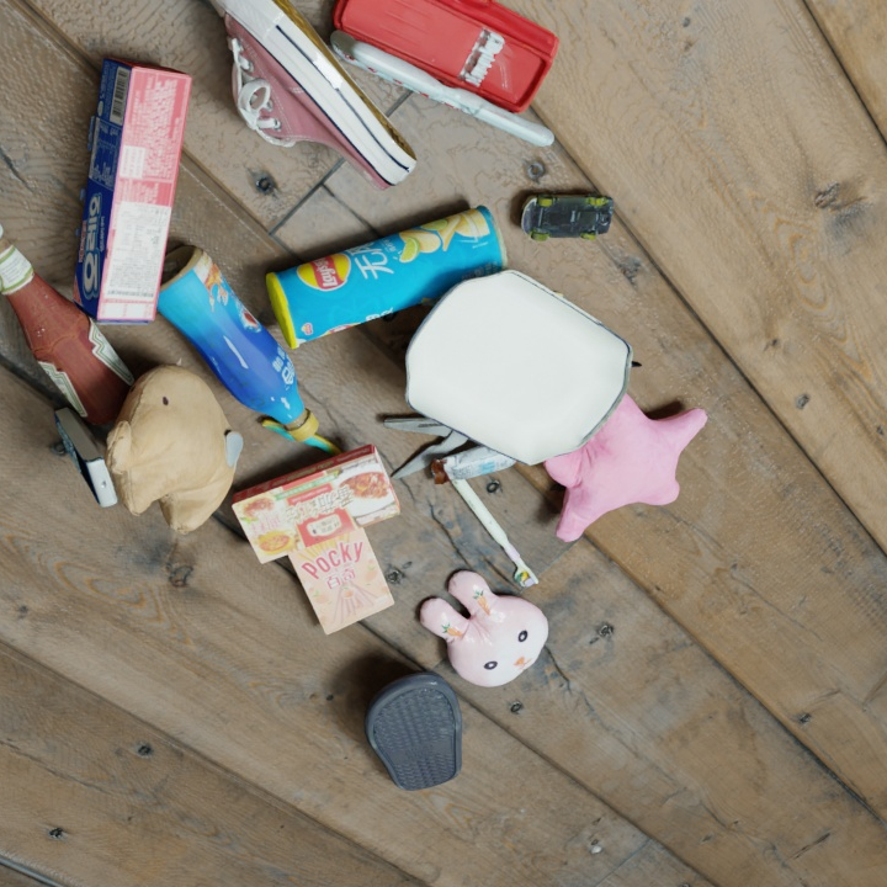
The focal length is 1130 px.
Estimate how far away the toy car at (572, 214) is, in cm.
106.7
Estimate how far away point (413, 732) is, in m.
1.285
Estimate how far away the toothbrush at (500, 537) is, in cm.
124.6
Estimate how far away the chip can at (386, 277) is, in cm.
103.1
